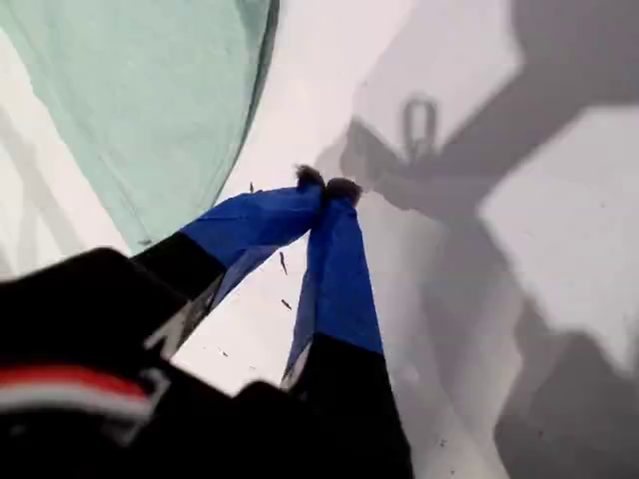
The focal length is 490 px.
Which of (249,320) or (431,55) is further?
(249,320)

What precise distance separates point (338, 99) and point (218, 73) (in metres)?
0.067

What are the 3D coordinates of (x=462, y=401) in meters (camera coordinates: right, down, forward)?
(0.053, 0.059, 0.180)

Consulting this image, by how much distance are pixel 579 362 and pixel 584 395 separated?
11 millimetres

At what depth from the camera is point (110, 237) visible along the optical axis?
33.5 centimetres

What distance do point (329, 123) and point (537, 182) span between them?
0.082 m

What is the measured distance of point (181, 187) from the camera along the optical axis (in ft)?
0.863

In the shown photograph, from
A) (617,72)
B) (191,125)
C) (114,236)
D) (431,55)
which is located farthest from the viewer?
(114,236)

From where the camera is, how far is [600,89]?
13.4cm

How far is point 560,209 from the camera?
0.147 meters

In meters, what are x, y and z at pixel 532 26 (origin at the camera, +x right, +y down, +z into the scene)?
(0.062, -0.062, 0.142)

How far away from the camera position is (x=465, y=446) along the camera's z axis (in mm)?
183

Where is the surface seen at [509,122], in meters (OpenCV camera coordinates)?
(0.059, -0.036, 0.151)

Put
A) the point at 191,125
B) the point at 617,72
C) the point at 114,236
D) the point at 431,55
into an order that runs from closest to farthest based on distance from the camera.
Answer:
the point at 617,72
the point at 431,55
the point at 191,125
the point at 114,236

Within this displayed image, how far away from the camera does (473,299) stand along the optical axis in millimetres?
170

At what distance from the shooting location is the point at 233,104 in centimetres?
22.4

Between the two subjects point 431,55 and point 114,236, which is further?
point 114,236

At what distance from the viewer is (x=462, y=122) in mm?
161

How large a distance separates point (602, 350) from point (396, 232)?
76mm

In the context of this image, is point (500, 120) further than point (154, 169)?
No

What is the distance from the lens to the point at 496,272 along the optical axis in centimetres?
16.3
